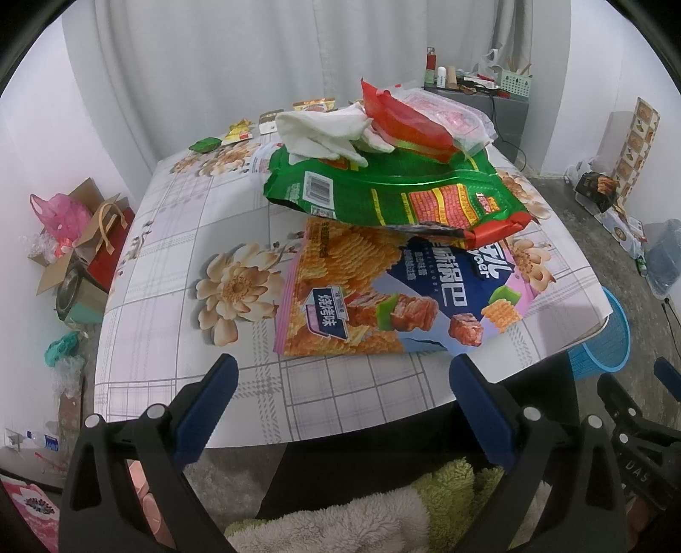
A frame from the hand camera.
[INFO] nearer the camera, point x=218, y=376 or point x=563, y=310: Point x=218, y=376
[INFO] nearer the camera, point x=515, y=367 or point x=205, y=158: Point x=515, y=367
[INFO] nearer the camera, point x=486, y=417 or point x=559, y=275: Point x=486, y=417
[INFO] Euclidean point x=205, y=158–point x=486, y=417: 59.7cm
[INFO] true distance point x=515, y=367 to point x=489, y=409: 12.3cm
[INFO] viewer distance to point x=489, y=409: 6.7cm
